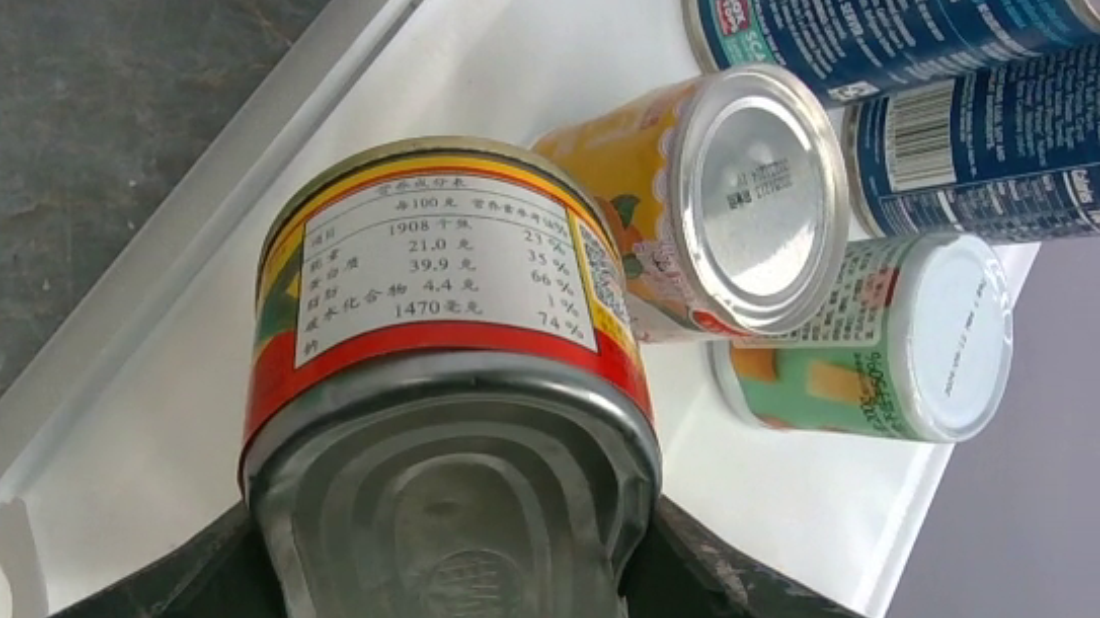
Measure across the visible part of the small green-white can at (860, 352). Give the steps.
Real size ~ 6.0 cm
Edges: (860, 242), (860, 434)
Size in pixels = 434 - 242 = 192 px
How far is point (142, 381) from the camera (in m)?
0.176
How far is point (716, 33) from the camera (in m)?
0.261
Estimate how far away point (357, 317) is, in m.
0.091
